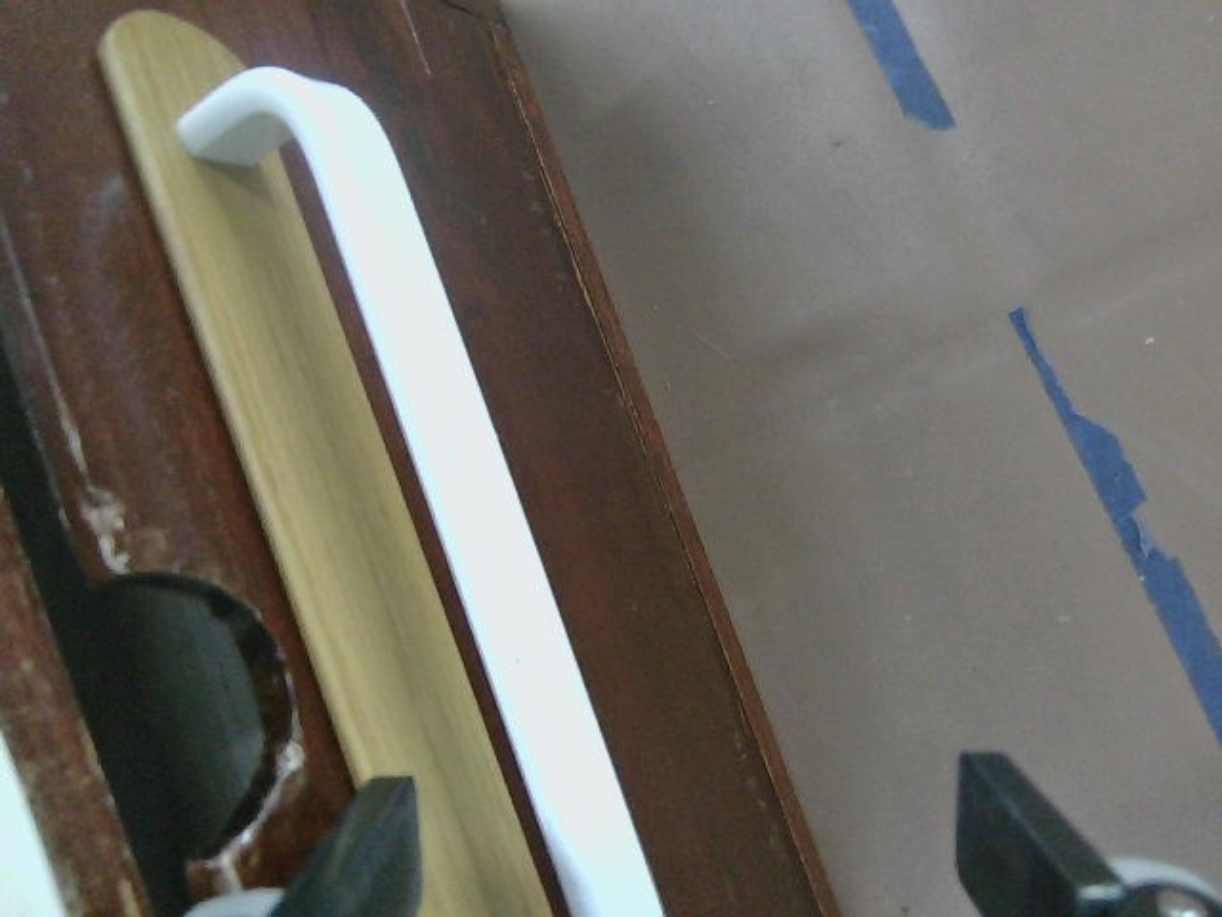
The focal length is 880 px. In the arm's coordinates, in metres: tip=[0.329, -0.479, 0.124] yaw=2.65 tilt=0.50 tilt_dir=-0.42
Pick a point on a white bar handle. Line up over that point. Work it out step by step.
White bar handle: at (264, 106)
Where the gripper would land: (682, 784)
Gap right in the image ≈ -0.052 m
Gap up in the image ≈ 0.116 m
Image right, in the arm's axes = (cos(yaw), sin(yaw)) = (cos(2.65), sin(2.65)) = (-0.882, 0.472)
Image up, in the arm's axes = (-sin(yaw), cos(yaw)) = (-0.472, -0.882)
Move = gap right × image right + gap up × image up = -0.052 × (-0.882, 0.472) + 0.116 × (-0.472, -0.882) = (-0.009, -0.127) m
Target = tip + move = (0.329, -0.479) + (-0.009, -0.127) = (0.320, -0.606) m
Length of the move = √((-0.009)² + (-0.127)²) = 0.127 m
Lined up before moving (within 0.02 m)? 0.127 ≥ 0.02, so no
